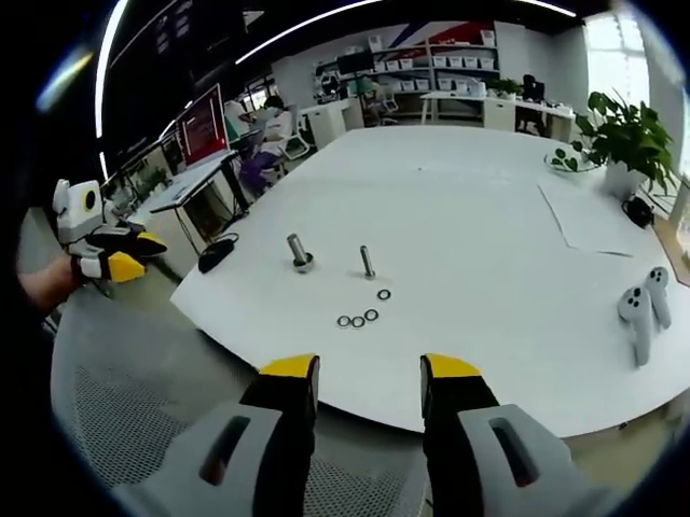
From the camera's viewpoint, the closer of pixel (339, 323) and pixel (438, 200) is pixel (339, 323).
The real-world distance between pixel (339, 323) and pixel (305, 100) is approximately 581.2 centimetres.
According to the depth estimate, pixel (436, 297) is 29.5 centimetres from the camera.
